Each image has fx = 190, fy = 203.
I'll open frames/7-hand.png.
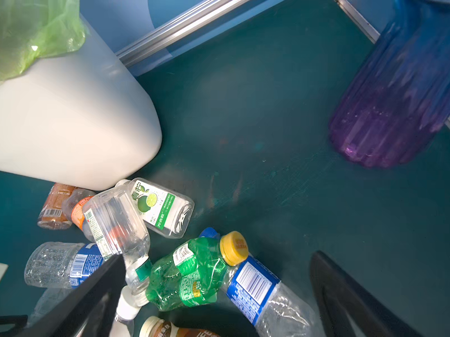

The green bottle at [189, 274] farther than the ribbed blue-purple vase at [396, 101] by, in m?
Close to 0.068 m.
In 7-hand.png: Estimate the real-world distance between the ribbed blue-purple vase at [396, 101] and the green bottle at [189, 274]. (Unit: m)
I get 0.272 m.
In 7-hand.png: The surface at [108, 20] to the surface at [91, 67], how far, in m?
Approximately 0.261 m.
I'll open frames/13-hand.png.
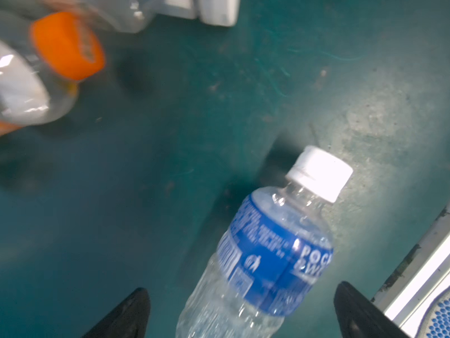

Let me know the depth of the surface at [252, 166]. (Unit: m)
About 0.152 m.
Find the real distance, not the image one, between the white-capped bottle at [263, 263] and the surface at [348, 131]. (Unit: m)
It's about 0.107 m.
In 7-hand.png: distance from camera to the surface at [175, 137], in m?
0.397 m from the camera.
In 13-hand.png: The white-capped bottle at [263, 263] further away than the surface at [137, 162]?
No
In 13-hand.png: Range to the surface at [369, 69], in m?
0.126 m, roughly.
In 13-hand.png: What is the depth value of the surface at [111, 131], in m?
0.169 m.
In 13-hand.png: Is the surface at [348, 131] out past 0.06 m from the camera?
Yes
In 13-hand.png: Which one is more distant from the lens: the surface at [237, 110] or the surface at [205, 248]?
My answer is the surface at [205, 248].
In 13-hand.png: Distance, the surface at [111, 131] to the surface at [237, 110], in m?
0.108 m or so.
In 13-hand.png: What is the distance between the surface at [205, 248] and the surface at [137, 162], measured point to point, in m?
It comes to 0.093 m.
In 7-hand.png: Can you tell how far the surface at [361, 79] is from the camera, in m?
It's 0.189 m away.
